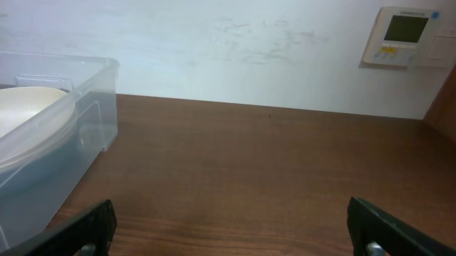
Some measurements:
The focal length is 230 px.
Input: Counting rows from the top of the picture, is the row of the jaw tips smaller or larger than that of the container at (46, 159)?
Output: larger
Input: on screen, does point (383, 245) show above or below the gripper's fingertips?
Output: below
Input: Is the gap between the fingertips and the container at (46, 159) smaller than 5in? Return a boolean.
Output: false
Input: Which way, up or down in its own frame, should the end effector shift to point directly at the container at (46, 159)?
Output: down
